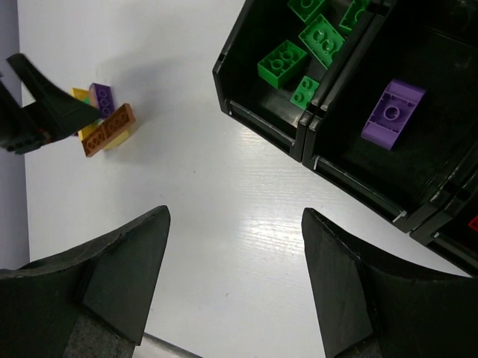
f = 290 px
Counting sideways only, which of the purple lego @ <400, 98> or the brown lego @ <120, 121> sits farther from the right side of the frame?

the brown lego

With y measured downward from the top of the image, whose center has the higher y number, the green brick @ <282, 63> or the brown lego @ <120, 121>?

the brown lego

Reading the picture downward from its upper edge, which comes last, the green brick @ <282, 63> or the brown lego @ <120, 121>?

the brown lego

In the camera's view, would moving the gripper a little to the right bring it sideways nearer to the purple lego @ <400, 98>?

yes

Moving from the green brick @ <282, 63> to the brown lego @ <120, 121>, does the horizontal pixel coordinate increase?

no

